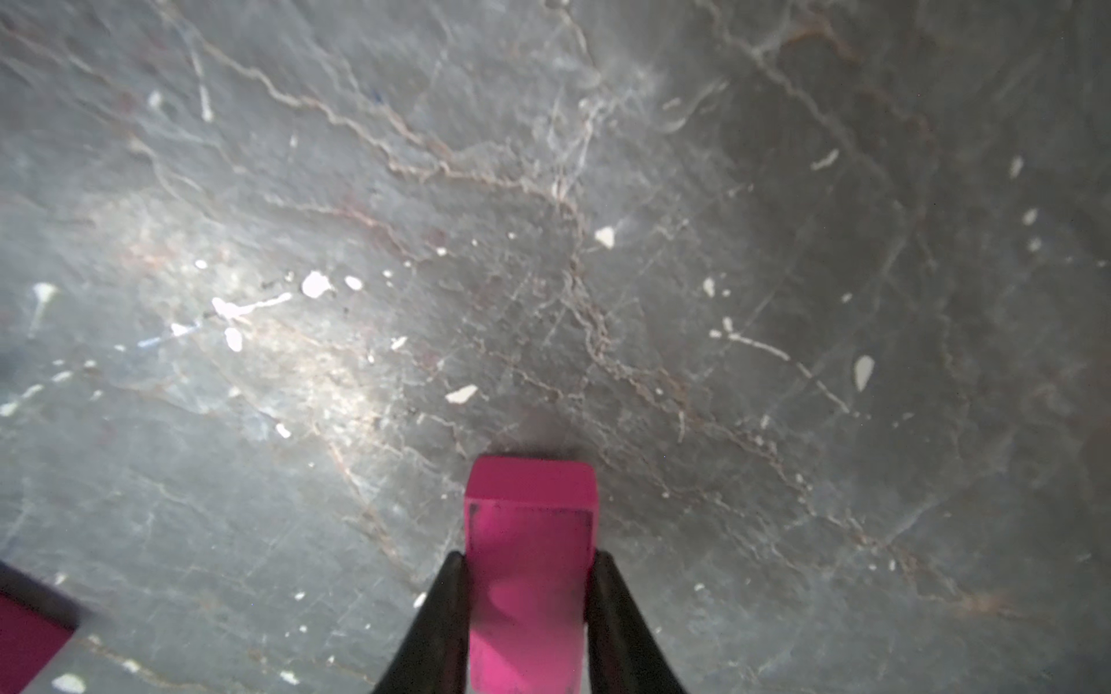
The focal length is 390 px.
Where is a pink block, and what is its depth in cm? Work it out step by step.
Pixel: (530, 509)
Edges: (470, 575), (587, 575)
Apparent span = 587 - 470 = 117 px
True span ~ 2.6 cm
Distance = focal length * true span / apparent span = 390 * 2.6 / 117 = 8.7 cm
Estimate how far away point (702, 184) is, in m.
0.078
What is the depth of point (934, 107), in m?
0.078
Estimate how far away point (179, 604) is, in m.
0.098
